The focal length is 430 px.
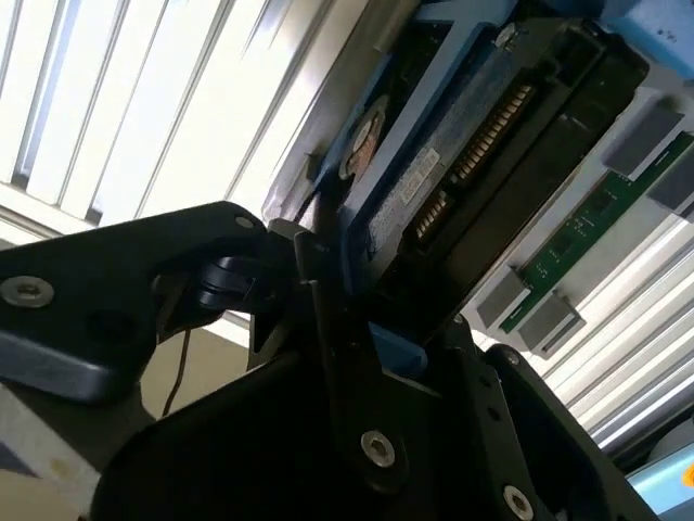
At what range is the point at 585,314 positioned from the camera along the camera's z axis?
0.933ft

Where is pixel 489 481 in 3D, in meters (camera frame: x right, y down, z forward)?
(0.025, 0.038, 0.072)

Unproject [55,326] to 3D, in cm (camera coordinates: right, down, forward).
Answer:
(-4.6, 1.1, 6.8)

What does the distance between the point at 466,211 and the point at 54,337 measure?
8.8 centimetres

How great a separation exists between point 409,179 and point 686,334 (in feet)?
0.95

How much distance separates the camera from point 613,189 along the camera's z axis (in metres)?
0.22

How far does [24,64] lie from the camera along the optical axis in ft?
0.68

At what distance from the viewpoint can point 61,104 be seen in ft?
0.71

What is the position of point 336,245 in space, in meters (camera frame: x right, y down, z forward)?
(-0.003, -0.004, 0.138)

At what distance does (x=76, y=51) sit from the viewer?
0.20m

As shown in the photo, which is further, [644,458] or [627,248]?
[644,458]

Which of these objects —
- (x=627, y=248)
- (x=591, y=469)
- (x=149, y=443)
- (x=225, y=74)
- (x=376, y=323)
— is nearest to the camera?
(x=149, y=443)

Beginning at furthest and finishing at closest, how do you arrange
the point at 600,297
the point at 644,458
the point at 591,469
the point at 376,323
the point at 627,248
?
the point at 644,458
the point at 600,297
the point at 627,248
the point at 376,323
the point at 591,469

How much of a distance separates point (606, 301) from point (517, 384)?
209mm

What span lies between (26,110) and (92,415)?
8.67 inches

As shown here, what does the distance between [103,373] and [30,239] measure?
241 millimetres

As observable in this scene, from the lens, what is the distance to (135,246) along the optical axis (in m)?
0.09

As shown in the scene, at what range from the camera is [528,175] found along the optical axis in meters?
0.10

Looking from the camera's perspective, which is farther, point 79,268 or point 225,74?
point 225,74

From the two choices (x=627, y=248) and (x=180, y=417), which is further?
(x=627, y=248)

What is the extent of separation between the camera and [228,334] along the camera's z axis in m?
0.29

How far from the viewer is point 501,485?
7.2 cm

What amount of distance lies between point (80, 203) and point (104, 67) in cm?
7.9
